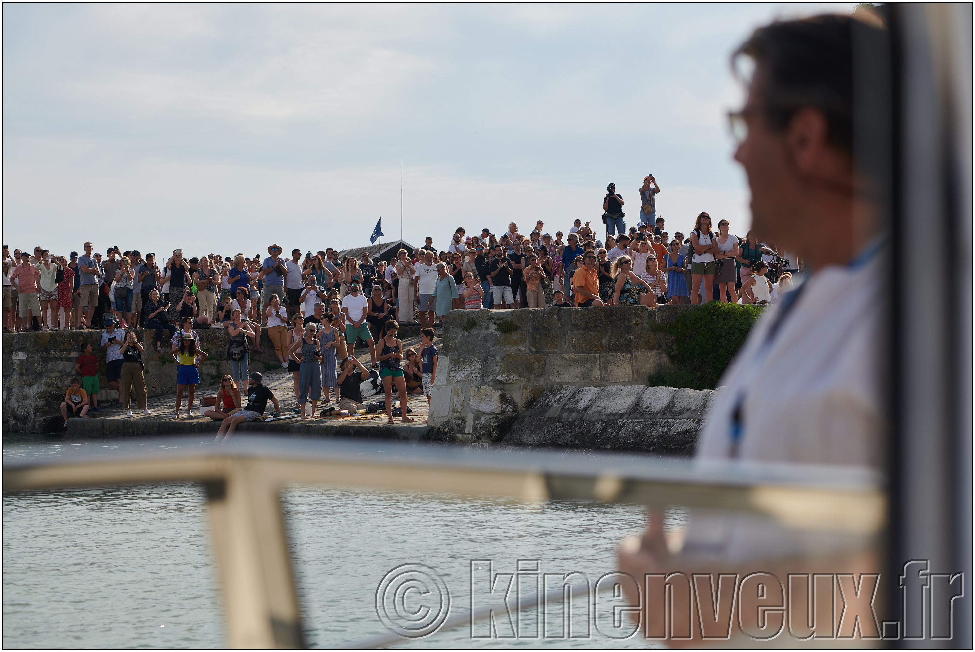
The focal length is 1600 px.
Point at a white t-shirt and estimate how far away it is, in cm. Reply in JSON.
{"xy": [799, 404], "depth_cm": 169.9}
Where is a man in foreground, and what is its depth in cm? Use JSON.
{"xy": [809, 327], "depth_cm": 174.6}
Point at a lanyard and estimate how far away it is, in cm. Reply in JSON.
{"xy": [777, 325], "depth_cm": 185.4}
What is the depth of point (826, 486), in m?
1.688
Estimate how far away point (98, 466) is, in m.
2.008
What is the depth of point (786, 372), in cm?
174.7
